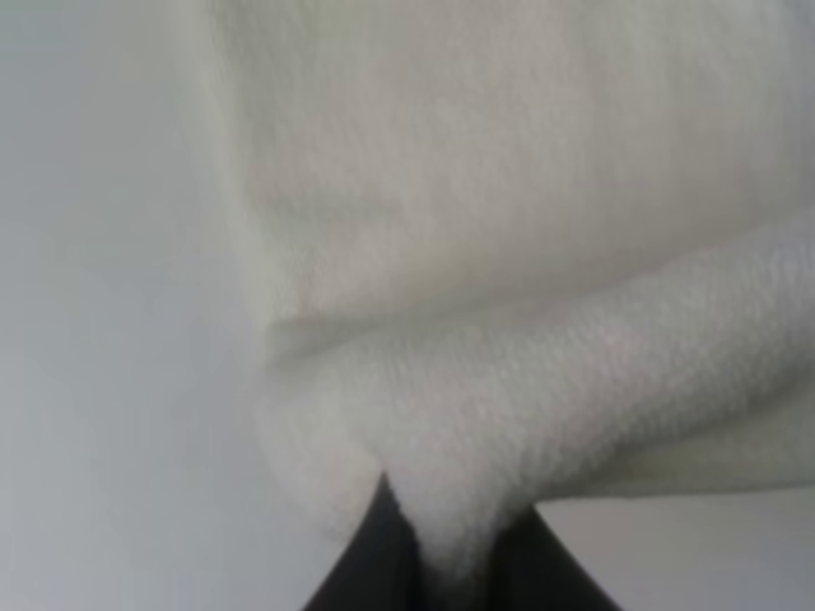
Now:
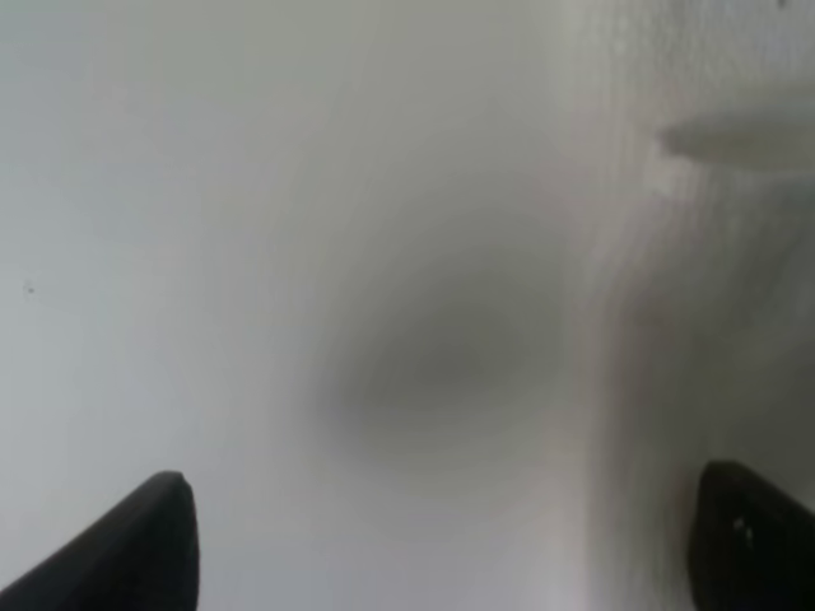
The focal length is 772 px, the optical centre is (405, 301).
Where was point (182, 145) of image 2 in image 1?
out of view
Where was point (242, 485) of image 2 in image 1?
[25, 230]
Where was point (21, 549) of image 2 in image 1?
out of view
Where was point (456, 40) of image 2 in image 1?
out of view
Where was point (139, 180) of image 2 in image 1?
out of view
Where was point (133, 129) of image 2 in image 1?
out of view
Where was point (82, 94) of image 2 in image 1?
out of view
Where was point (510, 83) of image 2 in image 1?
out of view
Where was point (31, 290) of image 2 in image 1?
out of view
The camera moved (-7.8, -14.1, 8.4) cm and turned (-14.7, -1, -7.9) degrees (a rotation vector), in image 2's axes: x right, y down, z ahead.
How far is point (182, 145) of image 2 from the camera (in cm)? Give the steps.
Same point in image 1: out of view, so can't triangulate
Estimated depth ≈ 14.5 cm
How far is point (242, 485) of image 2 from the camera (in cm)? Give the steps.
Same point in image 1: (25, 230)
Lens distortion: small
With the camera's turn undone = (25, 230) rotated by (14.7, 1, 7.9) degrees = (45, -33)
Shift in y = -33 - 485 = -518 px
Pixels from centre = -33 - 301 = -334 px
Depth = (focal length × move down - pixels from centre × move ahead) / shift = (772 × (-14.1) - (-334) × 8.4) / (-518) = (-10885.2 - (-2805.6)) / (-518) = -8079.6 / (-518) = 15.6 cm
